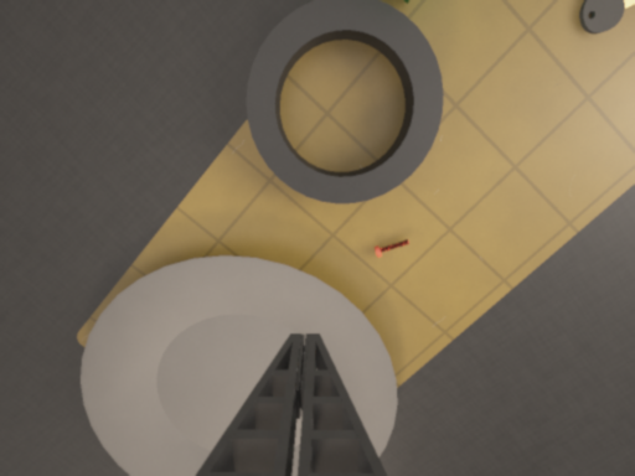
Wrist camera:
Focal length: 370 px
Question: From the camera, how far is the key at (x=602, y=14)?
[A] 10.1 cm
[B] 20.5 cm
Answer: [B] 20.5 cm

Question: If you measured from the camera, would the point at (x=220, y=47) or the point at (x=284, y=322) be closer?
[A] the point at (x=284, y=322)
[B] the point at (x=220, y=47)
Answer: [B] the point at (x=220, y=47)

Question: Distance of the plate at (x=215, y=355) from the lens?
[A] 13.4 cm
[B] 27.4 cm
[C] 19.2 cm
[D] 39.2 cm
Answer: [B] 27.4 cm

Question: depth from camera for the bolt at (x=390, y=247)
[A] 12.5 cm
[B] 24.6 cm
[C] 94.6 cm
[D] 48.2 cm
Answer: [B] 24.6 cm

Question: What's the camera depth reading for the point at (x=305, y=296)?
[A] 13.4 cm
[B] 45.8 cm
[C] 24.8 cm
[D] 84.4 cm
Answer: [C] 24.8 cm

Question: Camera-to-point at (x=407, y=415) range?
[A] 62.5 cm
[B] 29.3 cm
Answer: [B] 29.3 cm

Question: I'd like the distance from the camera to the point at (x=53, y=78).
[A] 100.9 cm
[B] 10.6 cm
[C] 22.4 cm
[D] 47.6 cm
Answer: [C] 22.4 cm

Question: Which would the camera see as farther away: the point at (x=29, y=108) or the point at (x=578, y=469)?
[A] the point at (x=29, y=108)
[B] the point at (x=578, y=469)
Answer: [B] the point at (x=578, y=469)

